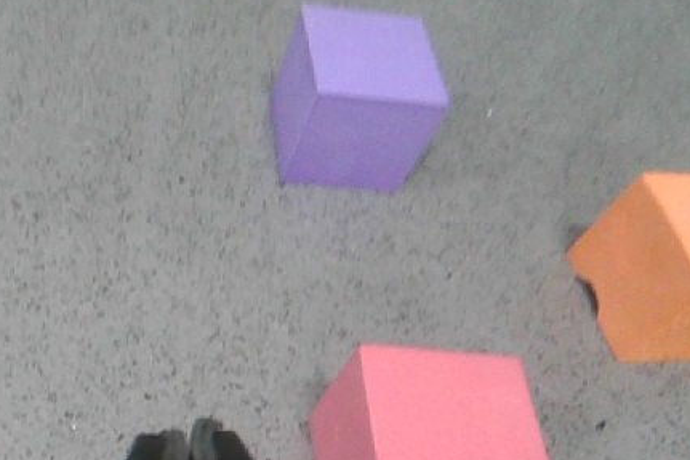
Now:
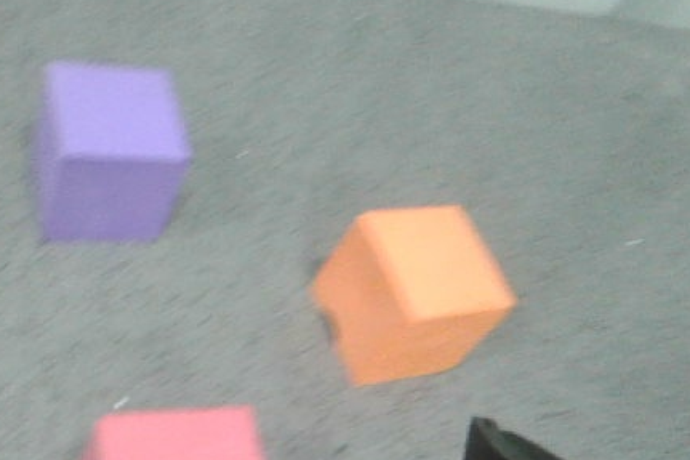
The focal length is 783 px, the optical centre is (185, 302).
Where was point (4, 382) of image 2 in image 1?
[244, 311]
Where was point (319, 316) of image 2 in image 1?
[576, 284]
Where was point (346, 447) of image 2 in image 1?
[606, 423]
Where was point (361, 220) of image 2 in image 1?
[643, 180]
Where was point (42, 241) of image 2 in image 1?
[282, 181]
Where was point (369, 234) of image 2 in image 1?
[654, 195]
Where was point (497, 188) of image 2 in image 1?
out of view
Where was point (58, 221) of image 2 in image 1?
[302, 161]
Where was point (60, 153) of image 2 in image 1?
[313, 89]
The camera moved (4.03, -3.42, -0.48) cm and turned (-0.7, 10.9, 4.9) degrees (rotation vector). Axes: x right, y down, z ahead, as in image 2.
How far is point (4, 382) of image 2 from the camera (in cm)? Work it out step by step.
In image 1: (244, 311)
Lens distortion: small
Without the rotation = (244, 311) rotated by (0.7, -10.9, -4.9) degrees = (95, 303)
Shift in x = 95 - 4 = 91 px
Pixels from centre = 95 - 185 = -90 px
Depth = (focal length · move right - pixels from centre · move ahead) / shift = (783 · 4.03 - (-90) · (-0.48)) / 91 = (3155.49 - 43.2) / 91 = 3112.29 / 91 = 34.2 cm
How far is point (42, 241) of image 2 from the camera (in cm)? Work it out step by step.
In image 1: (282, 181)
Lens distortion: small
Without the rotation = (282, 181) rotated by (0.7, -10.9, -4.9) degrees = (122, 170)
Shift in x = 122 - 42 = 80 px
Pixels from centre = 122 - 185 = -63 px
Depth = (focal length · move right - pixels from centre · move ahead) / shift = (783 · 4.03 - (-63) · (-0.48)) / 80 = (3155.49 - 30.24) / 80 = 3125.25 / 80 = 39.1 cm
